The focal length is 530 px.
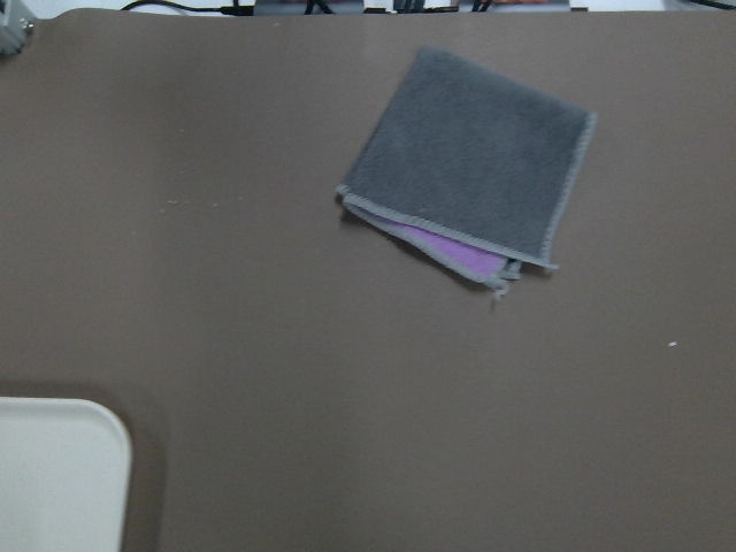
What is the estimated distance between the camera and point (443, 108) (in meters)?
0.339

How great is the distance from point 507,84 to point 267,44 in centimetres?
16.4

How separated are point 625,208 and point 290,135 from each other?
0.218m

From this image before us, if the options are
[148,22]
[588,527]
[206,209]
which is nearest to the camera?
[588,527]

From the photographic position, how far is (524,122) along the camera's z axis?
1.099 ft

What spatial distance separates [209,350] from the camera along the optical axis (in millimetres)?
320

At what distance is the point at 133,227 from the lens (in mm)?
338

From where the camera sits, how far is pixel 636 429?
30.3 cm

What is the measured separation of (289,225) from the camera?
336 mm

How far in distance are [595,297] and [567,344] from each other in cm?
3.4

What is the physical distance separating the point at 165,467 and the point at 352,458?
0.355ft

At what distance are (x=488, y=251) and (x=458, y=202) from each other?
0.035 metres

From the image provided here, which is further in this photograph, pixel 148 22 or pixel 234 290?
pixel 148 22

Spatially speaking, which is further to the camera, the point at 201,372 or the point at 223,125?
the point at 223,125

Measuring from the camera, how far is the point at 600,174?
338 millimetres

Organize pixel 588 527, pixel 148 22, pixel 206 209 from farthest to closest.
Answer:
pixel 148 22 > pixel 206 209 > pixel 588 527

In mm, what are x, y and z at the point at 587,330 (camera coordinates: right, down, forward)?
(129, 34, 316)

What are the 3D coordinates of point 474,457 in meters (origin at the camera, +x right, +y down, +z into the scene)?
(0.060, 0.104, 0.302)

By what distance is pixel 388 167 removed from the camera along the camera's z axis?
330mm

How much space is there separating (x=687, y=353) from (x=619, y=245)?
0.242 feet

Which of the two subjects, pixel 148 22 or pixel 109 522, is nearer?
pixel 109 522

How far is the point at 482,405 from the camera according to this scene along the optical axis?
30.9cm

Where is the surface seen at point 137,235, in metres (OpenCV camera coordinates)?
(-0.147, -0.025, 0.337)
